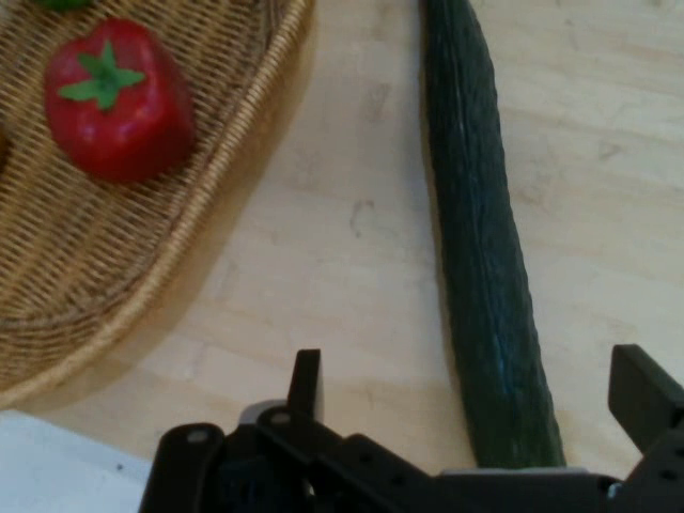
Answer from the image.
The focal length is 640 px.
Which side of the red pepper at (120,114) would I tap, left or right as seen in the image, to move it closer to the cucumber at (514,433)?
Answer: left
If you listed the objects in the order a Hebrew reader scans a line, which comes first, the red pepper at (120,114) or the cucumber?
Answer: the cucumber
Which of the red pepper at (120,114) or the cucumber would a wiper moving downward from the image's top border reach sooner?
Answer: the red pepper
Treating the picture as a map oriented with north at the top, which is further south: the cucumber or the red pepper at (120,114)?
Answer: the cucumber
